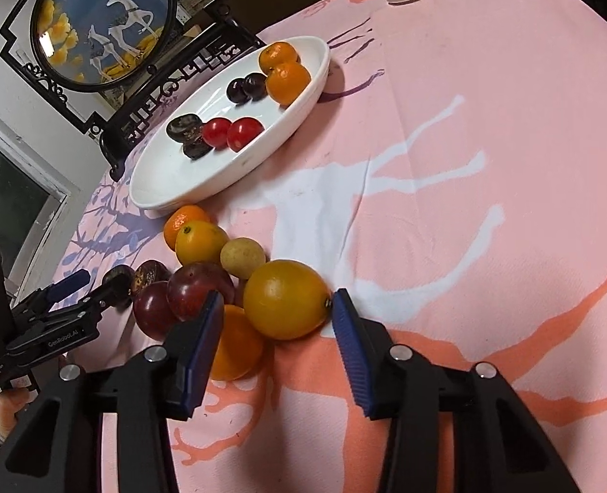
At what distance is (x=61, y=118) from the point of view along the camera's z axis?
995 millimetres

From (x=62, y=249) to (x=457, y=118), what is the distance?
150.8 cm

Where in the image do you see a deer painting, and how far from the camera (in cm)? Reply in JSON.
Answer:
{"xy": [104, 14], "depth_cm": 31.7}

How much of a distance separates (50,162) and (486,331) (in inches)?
62.69

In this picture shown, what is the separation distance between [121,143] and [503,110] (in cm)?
64.8

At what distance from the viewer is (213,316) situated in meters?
0.103

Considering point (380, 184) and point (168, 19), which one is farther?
point (168, 19)

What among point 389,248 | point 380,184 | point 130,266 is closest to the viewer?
point 389,248

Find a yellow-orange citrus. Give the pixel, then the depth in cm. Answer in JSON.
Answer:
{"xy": [285, 298], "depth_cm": 11.8}

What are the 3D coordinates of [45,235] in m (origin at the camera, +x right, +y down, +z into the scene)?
(-1.192, -0.020, 0.993)

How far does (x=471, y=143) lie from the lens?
0.437 ft

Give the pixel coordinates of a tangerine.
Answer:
(182, 221)

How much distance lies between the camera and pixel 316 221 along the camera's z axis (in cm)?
16.9

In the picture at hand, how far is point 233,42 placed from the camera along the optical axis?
0.449 meters

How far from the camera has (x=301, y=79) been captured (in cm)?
22.1

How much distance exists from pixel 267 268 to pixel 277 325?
25 millimetres

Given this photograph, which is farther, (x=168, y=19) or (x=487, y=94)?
(x=168, y=19)

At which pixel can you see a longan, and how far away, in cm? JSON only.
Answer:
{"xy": [242, 257], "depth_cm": 15.9}

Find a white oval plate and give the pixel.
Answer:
(167, 192)

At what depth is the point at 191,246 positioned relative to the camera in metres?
0.170

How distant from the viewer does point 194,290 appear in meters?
0.145

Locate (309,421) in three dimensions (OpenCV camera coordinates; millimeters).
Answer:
(4, 74, 110)
